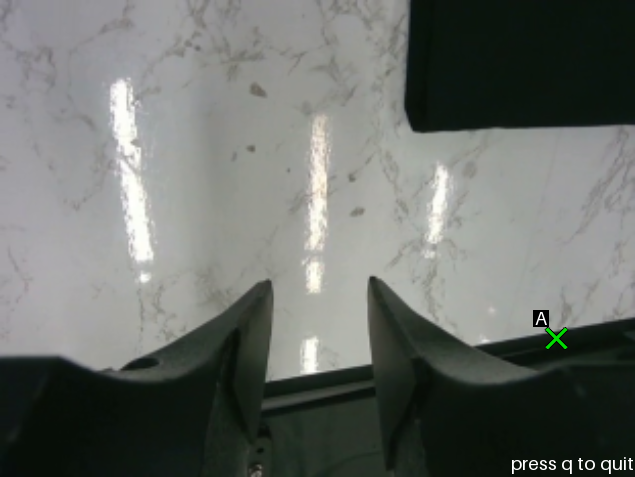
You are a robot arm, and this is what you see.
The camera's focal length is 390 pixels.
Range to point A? Estimated at 16.0 inches.
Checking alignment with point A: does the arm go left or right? From what I can see, right.
